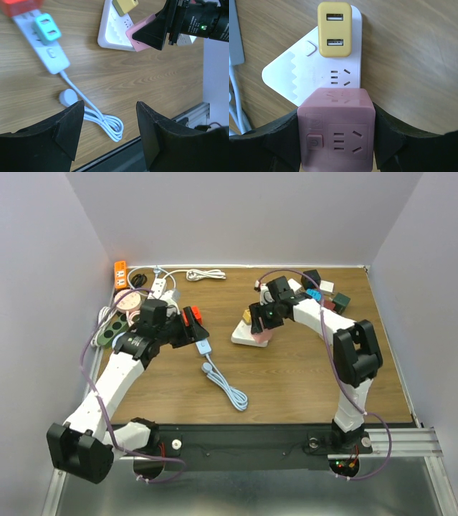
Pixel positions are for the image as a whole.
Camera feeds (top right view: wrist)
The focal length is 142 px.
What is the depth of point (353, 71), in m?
0.151
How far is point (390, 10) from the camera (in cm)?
15.7
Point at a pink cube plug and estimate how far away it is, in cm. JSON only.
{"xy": [336, 129], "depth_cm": 10.6}
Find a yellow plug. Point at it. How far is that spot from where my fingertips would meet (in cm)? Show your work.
Where the fingertips would meet: at (339, 105), depth: about 14.9 cm
Yellow plug: at (335, 29), depth: about 11.5 cm
Ahead = object depth - fingertip depth = 11.5 - 14.9 = -3.4 cm
Right of the fingertips: about -0.2 cm
Down from the fingertips: about -6.6 cm
Distance = sqrt(ahead^2 + right^2 + down^2) = sqrt((-3.4)^2 + (-0.2)^2 + (-6.6)^2) = 7.4 cm
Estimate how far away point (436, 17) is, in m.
0.148
